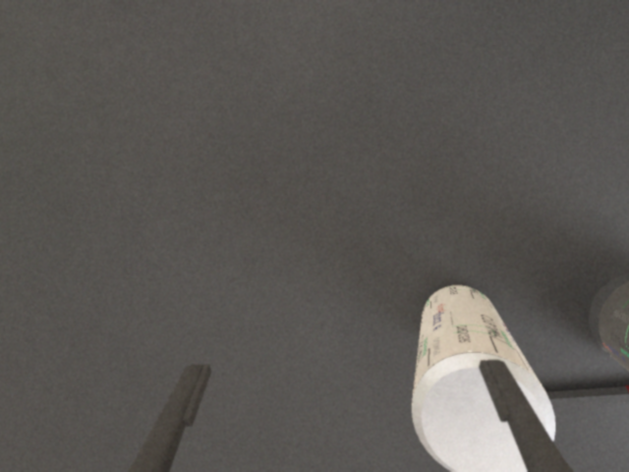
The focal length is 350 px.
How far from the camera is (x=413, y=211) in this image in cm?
26.1

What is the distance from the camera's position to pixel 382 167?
267 mm

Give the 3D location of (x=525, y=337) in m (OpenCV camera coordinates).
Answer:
(0.152, 0.073, 0.242)

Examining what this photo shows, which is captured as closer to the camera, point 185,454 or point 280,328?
point 280,328

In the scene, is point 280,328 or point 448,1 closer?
point 448,1

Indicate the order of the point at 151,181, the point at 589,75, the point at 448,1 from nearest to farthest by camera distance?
the point at 589,75 < the point at 448,1 < the point at 151,181

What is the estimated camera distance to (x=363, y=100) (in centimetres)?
26.8

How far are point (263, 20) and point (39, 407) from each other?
469mm

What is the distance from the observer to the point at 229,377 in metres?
0.327

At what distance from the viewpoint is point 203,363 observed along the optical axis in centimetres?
33.5

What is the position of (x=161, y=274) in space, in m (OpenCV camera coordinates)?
(-0.144, 0.037, 0.344)

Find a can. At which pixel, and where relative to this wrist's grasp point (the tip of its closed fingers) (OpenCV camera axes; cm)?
(460, 388), offset (4.6, 1.2, 0.5)

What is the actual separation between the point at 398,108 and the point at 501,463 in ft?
0.739

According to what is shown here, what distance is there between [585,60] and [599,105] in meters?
0.031

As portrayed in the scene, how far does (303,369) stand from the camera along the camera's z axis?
0.302 m

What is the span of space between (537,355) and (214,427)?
28.7 cm

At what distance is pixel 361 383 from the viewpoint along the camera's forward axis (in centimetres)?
28.5

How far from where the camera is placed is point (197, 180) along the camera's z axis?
1.059 ft

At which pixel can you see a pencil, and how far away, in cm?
(602, 395), 21.9 cm
